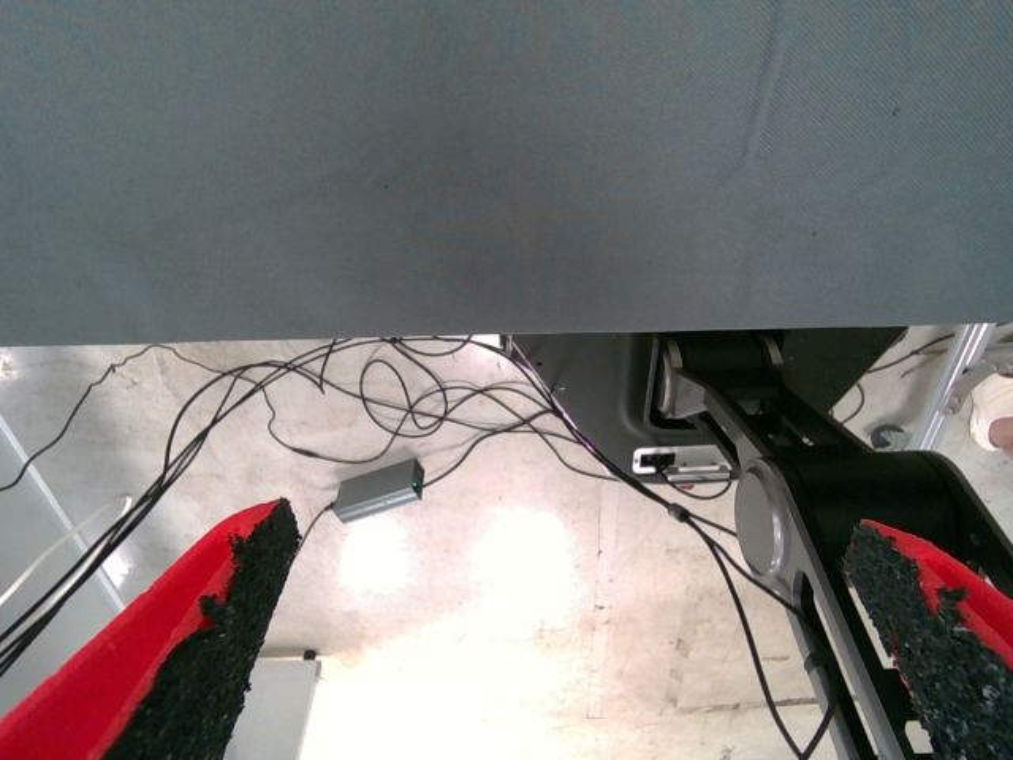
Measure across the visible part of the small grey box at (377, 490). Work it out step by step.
Physical span ≈ 21.8 cm
Edge pixels: (335, 504), (423, 477)
Apparent span = √((423 - 335)² + (504 - 477)²) = 92 px
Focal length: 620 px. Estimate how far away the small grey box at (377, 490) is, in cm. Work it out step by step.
Depth = focal length × physical span / apparent span = 620 × 21.8 / 92 = 146.9 cm
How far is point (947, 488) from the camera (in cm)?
52.4
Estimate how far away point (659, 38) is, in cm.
18.9
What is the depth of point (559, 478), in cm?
151.7
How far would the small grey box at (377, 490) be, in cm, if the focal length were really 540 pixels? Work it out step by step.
Depth = focal length × physical span / apparent span = 540 × 21.8 / 92 = 128.0 cm
